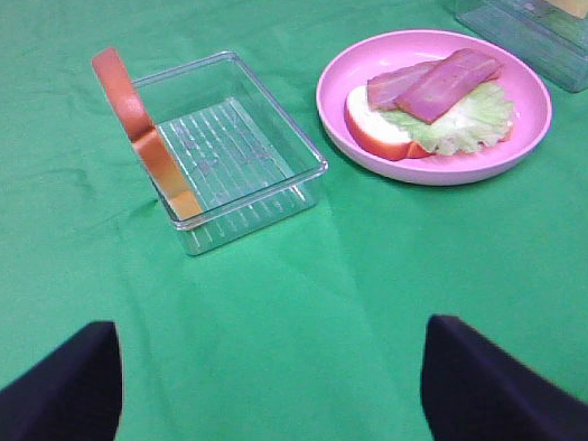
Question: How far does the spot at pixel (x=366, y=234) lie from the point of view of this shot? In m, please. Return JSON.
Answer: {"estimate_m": 0.454}

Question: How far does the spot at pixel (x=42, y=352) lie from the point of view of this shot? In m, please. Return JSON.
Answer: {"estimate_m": 0.390}

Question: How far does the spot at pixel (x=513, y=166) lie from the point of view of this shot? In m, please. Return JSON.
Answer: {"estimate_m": 0.500}

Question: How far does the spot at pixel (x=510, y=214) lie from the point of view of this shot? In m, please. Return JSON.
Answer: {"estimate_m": 0.466}

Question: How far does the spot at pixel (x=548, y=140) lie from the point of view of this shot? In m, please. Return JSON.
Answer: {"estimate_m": 0.522}

